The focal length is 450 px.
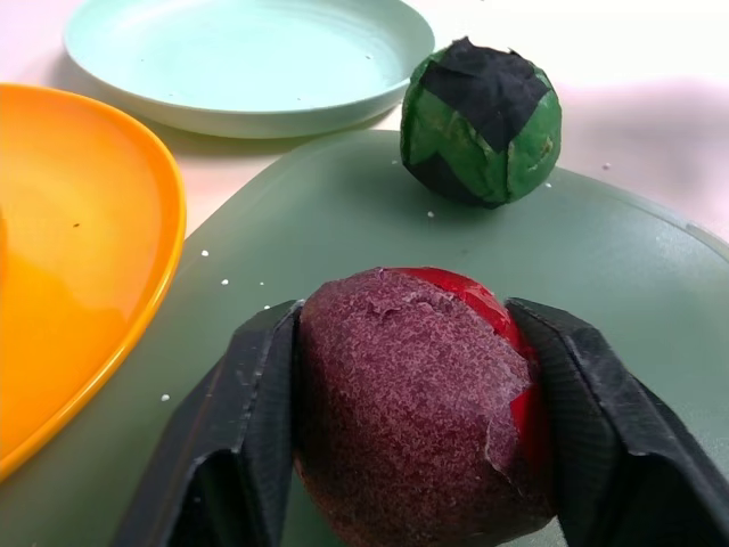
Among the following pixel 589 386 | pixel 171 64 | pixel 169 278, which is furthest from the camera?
pixel 171 64

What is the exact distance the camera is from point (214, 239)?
0.529ft

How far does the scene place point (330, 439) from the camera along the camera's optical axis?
77 mm

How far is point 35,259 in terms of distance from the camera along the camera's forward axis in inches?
5.84

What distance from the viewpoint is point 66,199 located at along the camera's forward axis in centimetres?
16.7

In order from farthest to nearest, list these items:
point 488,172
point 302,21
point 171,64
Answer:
point 302,21
point 171,64
point 488,172

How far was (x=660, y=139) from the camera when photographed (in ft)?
0.777

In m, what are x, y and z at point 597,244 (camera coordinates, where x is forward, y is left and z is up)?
(0.172, -0.090, 0.012)

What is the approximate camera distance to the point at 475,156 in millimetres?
150

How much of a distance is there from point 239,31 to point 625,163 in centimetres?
23.6

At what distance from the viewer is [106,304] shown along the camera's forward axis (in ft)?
0.439

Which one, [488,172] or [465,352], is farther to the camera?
[488,172]

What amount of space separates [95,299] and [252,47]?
0.646 ft

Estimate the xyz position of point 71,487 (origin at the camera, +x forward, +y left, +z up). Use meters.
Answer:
(0.102, 0.067, -0.049)

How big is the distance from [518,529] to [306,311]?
53 mm

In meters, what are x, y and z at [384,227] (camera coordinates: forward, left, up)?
(0.171, -0.008, 0.018)

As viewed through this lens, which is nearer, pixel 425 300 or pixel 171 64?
pixel 425 300

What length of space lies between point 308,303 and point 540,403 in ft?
0.157

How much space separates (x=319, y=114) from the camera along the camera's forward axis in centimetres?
19.4

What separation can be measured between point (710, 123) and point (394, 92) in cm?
18.7

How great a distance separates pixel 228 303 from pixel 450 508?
0.096 m

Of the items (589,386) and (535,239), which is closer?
(589,386)

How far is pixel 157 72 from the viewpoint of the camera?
0.239 m
